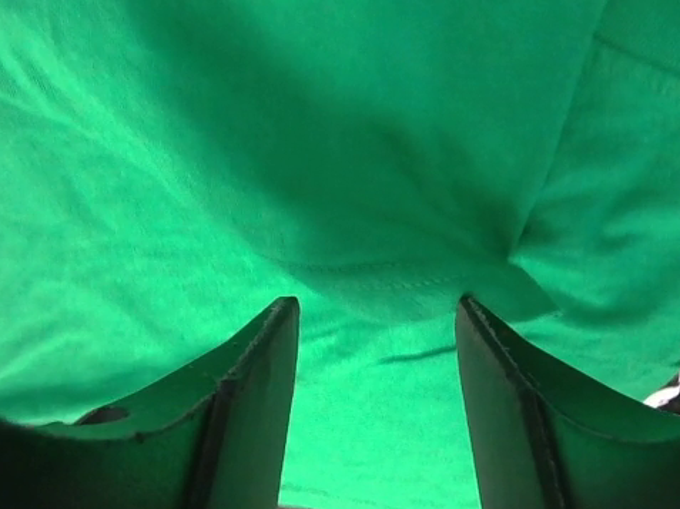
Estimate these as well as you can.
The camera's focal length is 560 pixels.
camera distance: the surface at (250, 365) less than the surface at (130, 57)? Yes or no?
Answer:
yes
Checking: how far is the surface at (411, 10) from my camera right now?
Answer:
12.2 centimeters
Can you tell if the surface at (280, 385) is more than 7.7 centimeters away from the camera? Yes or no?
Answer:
yes
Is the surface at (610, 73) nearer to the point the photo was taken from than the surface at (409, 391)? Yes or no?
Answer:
yes
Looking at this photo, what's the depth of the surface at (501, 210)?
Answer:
14.9 centimeters
